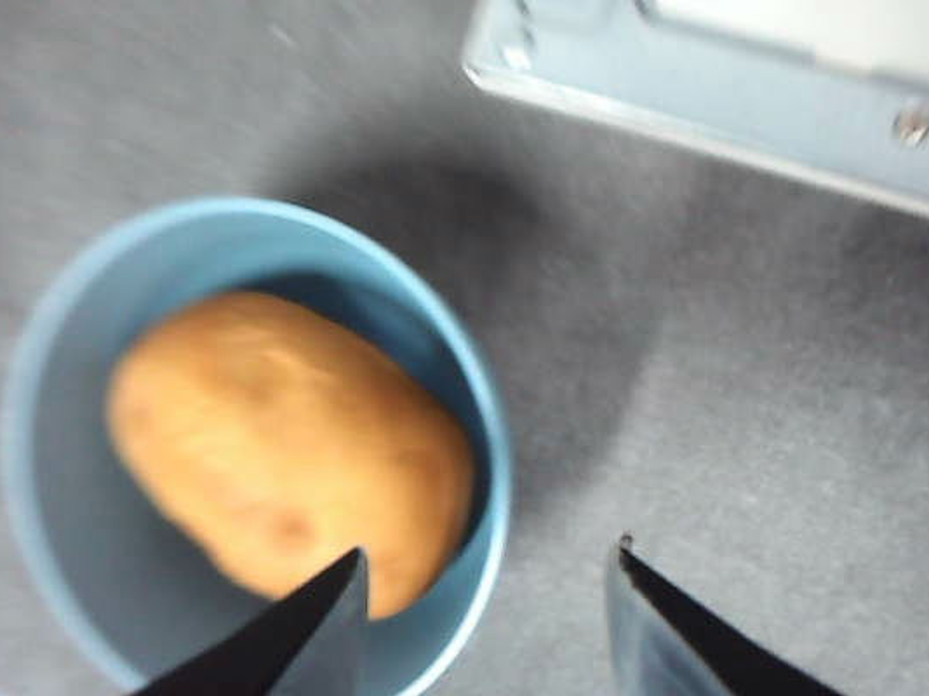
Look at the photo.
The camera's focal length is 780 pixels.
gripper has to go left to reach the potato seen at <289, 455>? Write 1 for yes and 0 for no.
1
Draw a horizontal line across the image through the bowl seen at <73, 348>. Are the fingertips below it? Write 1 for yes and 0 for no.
1
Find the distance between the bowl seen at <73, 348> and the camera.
18.4 cm
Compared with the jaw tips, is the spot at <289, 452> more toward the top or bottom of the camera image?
top
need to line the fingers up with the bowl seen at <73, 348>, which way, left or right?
left
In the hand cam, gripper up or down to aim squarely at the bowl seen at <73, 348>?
up
